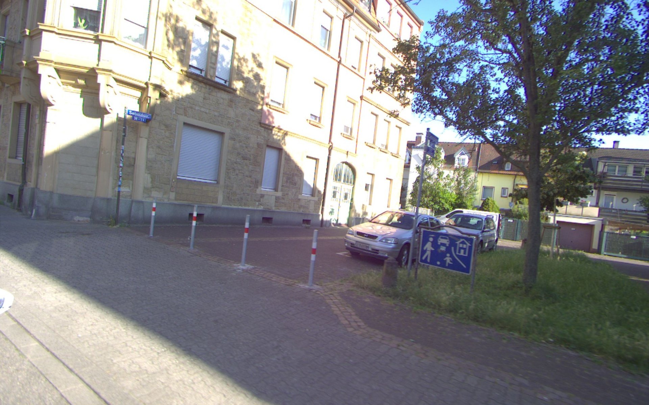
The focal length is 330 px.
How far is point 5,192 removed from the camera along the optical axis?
435 inches

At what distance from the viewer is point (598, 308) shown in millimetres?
6616

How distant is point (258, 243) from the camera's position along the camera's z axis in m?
9.94

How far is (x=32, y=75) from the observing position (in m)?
9.31

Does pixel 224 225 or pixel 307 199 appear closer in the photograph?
pixel 224 225

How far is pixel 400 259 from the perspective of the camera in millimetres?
8502

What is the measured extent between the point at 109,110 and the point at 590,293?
506 inches

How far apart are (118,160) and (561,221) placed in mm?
28781

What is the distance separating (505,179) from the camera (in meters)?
34.5

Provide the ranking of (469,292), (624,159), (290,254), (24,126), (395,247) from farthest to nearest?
(624,159), (24,126), (290,254), (395,247), (469,292)

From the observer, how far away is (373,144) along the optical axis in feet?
63.4

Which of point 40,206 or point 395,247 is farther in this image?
point 40,206

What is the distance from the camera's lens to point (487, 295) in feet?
22.4

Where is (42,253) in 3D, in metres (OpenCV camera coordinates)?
(-5.46, 0.78, 6.42)

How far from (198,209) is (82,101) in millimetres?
4428

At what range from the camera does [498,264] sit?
9978mm

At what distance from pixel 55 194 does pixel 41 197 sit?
33 cm

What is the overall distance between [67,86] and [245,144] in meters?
5.56

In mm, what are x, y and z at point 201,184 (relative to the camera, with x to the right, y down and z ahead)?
(-4361, -912, 11737)

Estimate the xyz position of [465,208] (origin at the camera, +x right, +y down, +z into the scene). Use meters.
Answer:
(11.44, -0.22, 27.36)

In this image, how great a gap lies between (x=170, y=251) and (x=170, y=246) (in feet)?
1.51

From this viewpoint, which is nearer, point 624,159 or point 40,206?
point 40,206

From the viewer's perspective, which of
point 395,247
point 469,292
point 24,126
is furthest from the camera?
point 24,126
